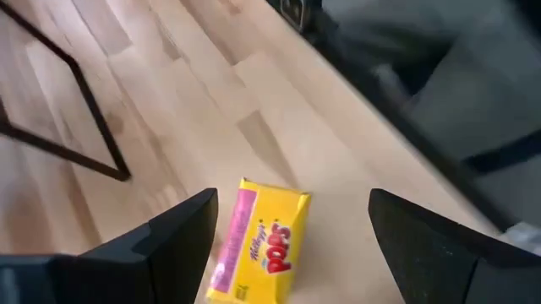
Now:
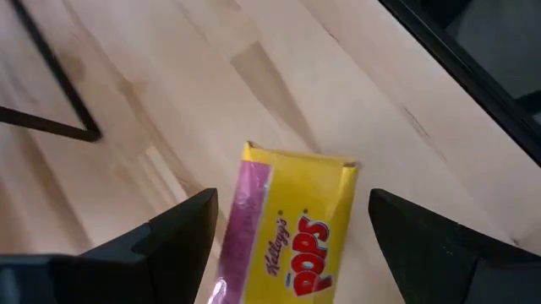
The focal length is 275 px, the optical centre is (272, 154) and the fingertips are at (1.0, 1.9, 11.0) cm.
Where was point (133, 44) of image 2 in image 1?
[163, 108]
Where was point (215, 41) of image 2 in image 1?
[226, 109]
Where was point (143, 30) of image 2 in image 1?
[171, 99]
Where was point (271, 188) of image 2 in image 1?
[256, 206]
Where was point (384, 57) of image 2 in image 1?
[354, 126]
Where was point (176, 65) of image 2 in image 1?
[194, 125]
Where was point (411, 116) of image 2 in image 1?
[368, 167]
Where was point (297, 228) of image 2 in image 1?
[271, 230]
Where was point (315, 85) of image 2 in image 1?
[300, 143]
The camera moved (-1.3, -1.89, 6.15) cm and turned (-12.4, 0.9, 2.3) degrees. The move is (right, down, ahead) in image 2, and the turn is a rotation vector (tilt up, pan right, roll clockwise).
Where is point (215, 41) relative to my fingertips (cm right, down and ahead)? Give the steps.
Same point in image 1: (226, 109)
Lens distortion: small
Corrected for the turn = (226, 109) rotated by (12.4, -0.9, -2.3) degrees = (215, 47)
Shift in y = 47 - 41 = 6 px, too small to triangulate
Depth: about 24.9 cm
Right of the camera = (x - centre x) * depth / focal length = (215 - 272) * 24.9 / 275 = -5.2 cm
Down from the camera = (y - centre y) * depth / focal length = (41 - 154) * 24.9 / 275 = -10.2 cm
Offset = (right, down, depth) - fingertips = (-5.2, -10.2, 24.9) - (1.0, 1.9, 11.0) = (-6.2, -12.1, 13.9) cm
If I closed now, would that point be between the fingertips? no
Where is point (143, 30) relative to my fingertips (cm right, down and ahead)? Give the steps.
Same point in image 1: (171, 99)
Lens distortion: small, but there's too little parallax to triangulate reliably
Depth: about 25.8 cm
Right of the camera: about -12.3 cm
Down from the camera: about -11.7 cm
Offset = (right, down, depth) - fingertips = (-12.3, -11.7, 25.8) - (1.0, 1.9, 11.0) = (-13.3, -13.6, 14.8) cm
If I closed now, would that point be between the fingertips? no
